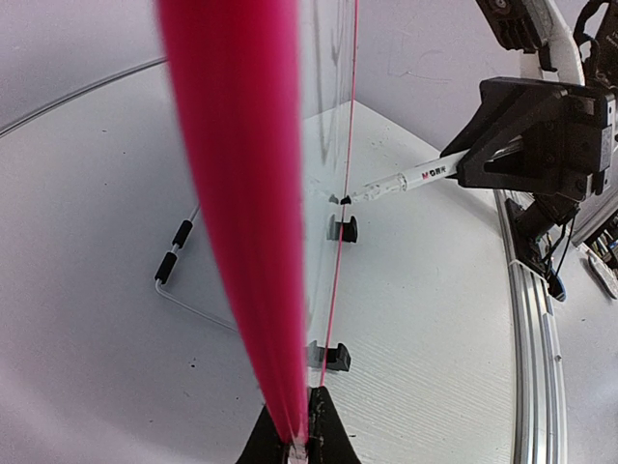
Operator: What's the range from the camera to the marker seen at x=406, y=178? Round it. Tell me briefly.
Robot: The depth at the marker seen at x=406, y=178 is 15 cm.
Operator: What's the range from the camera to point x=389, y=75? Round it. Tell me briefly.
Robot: The depth at point x=389, y=75 is 65 cm.
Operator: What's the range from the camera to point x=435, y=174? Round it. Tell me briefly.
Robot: The depth at point x=435, y=174 is 15 cm.
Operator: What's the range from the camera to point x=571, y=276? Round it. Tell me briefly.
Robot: The depth at point x=571, y=276 is 54 cm.
